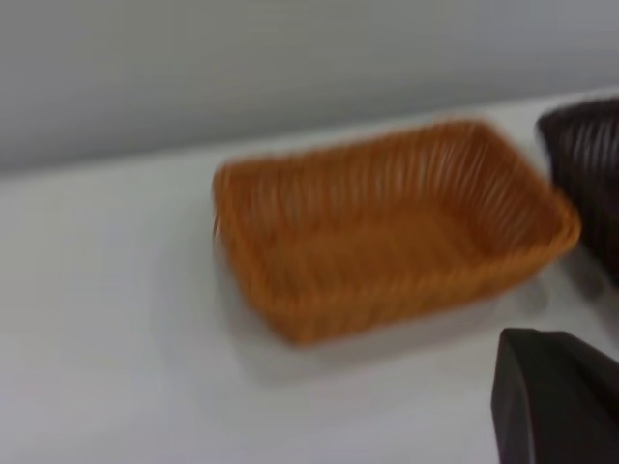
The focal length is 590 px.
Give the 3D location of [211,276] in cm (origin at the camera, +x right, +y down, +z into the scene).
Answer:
(-10.3, 3.8, 58.2)

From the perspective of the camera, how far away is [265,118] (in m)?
0.773

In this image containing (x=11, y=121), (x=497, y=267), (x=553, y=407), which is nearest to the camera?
(x=553, y=407)

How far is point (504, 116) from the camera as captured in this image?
0.761 metres

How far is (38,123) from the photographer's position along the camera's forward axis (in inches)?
27.51

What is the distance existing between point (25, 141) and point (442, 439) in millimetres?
574

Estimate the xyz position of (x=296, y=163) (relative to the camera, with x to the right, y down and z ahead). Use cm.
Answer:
(-1.9, -7.2, 56.6)

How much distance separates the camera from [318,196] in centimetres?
59.9

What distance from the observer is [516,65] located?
2.694 ft

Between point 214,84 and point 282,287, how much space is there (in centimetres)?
29.8

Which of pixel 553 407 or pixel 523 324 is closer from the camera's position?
pixel 553 407

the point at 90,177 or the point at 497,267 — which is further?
the point at 90,177

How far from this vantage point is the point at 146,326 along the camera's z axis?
0.547m

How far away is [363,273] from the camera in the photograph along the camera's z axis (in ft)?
1.878

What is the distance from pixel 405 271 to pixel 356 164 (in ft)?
0.379

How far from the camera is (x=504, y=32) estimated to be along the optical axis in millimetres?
779

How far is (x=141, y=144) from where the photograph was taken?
75.3cm

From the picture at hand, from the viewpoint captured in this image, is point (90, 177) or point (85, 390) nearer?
point (85, 390)

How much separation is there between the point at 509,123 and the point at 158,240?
453mm

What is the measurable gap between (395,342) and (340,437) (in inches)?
3.96

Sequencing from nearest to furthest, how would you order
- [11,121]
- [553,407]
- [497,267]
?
[553,407]
[497,267]
[11,121]

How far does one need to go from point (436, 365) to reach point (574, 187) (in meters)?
0.200

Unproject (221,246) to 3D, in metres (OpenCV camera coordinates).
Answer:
(-0.097, 0.007, 0.610)
